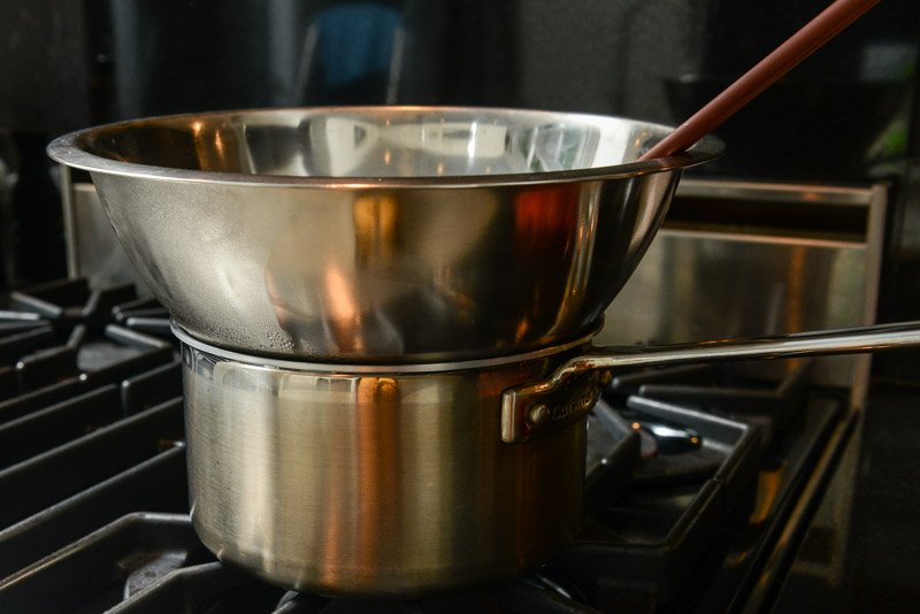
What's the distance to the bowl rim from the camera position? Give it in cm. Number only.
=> 63
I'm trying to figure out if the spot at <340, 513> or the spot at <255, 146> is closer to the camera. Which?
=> spot at <340, 513>
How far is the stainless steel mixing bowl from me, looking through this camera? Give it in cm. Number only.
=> 64
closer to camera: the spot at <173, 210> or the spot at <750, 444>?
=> spot at <173, 210>
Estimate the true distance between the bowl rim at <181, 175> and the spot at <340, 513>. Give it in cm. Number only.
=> 17
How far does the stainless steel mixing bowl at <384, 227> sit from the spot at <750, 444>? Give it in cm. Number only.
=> 38
